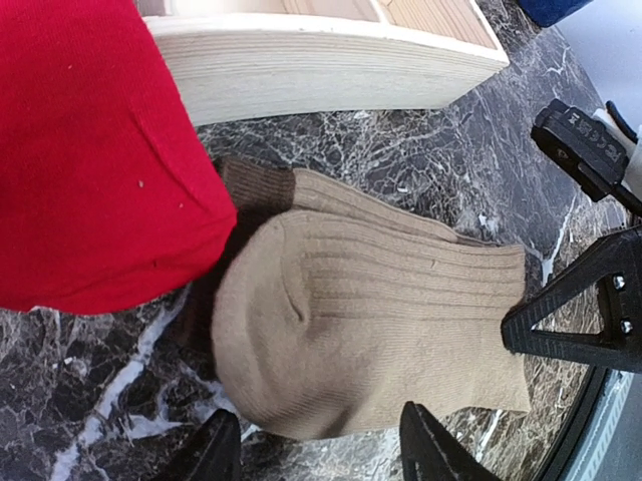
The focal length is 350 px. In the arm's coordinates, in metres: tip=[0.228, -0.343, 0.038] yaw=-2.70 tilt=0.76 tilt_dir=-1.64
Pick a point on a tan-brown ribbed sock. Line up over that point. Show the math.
Tan-brown ribbed sock: pixel (346, 320)
Going straight down, the gripper lands at: (294, 406)
Offset right in the picture ≈ 0.019 m
Offset up in the picture ≈ 0.030 m
Picture right, in the arm's axes = (cos(yaw), sin(yaw)) = (cos(-2.70), sin(-2.70)) = (-0.904, -0.427)
Picture up, in the arm's axes = (-sin(yaw), cos(yaw)) = (0.427, -0.904)
Move = offset right × picture right + offset up × picture up = 0.019 × (-0.904, -0.427) + 0.030 × (0.427, -0.904) = (-0.004, -0.035) m
Target = tip + move = (0.228, -0.343) + (-0.004, -0.035) = (0.224, -0.378) m
Distance to move = √((-0.004)² + (-0.035)²) = 0.035 m
Lined up before moving (within 0.02 m)? 0.035 ≥ 0.02, so no
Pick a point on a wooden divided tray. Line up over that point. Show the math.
Wooden divided tray: pixel (246, 59)
Going straight down, the gripper lands at: (294, 406)
Offset right in the picture ≈ -0.028 m
Offset up in the picture ≈ 0.103 m
Picture right, in the arm's axes = (cos(yaw), sin(yaw)) = (cos(-2.70), sin(-2.70)) = (-0.904, -0.427)
Picture up, in the arm's axes = (-sin(yaw), cos(yaw)) = (0.427, -0.904)
Move = offset right × picture right + offset up × picture up = -0.028 × (-0.904, -0.427) + 0.103 × (0.427, -0.904) = (0.069, -0.081) m
Target = tip + move = (0.228, -0.343) + (0.069, -0.081) = (0.297, -0.424) m
Distance to move = √(0.069² + (-0.081)²) = 0.106 m
Lined up before moving (within 0.02 m)? 0.106 ≥ 0.02, so no
